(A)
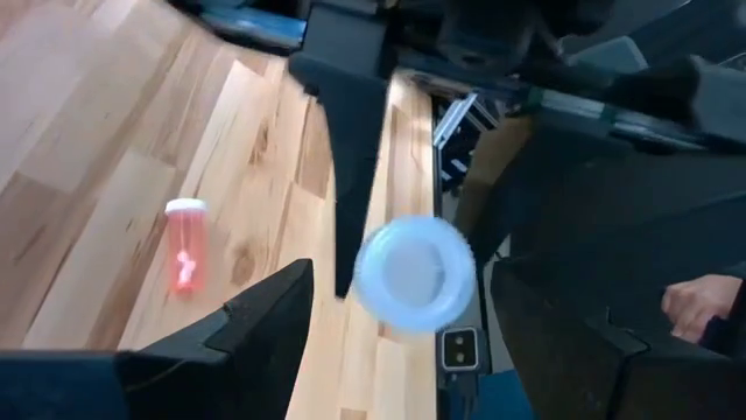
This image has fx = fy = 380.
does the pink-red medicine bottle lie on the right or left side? left
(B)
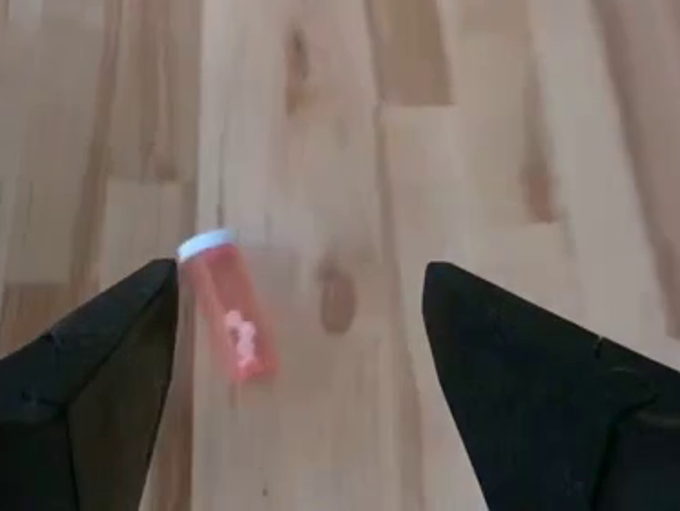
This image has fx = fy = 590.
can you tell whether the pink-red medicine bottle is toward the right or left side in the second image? left
